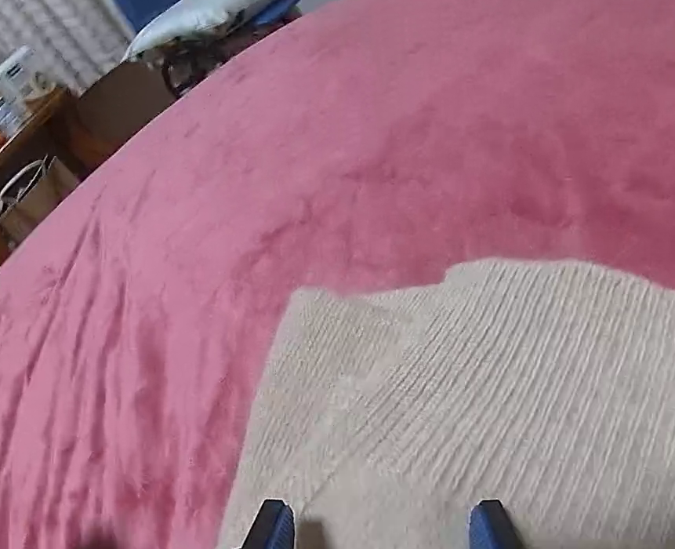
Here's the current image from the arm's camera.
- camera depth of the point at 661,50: 0.30 meters
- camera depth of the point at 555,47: 0.34 meters
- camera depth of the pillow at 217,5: 0.98 meters
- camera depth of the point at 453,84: 0.35 meters
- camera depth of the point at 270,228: 0.30 meters
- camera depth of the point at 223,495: 0.18 meters
